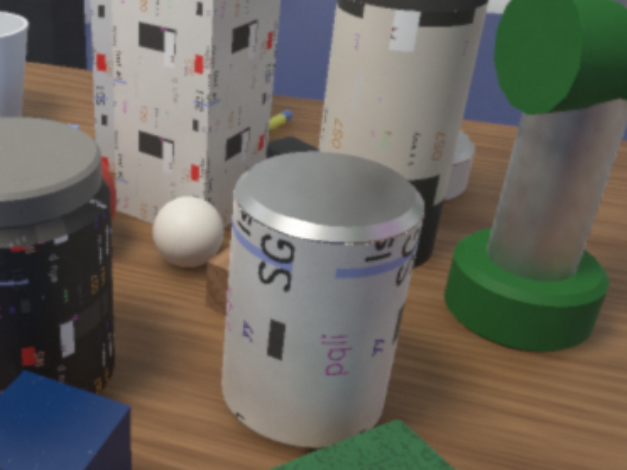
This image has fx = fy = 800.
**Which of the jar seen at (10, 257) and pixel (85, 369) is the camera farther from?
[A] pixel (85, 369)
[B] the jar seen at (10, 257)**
[A] pixel (85, 369)

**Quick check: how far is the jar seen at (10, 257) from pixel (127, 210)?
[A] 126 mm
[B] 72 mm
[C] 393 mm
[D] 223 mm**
[D] 223 mm

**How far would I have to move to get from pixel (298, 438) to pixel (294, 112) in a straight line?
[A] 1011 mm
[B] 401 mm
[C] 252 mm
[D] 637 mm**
[B] 401 mm

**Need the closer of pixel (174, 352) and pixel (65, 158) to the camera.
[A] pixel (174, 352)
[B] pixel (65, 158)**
[B] pixel (65, 158)

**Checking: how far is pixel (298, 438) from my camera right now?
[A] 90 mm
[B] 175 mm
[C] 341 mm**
[C] 341 mm

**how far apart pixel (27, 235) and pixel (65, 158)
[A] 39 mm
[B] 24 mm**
[A] 39 mm

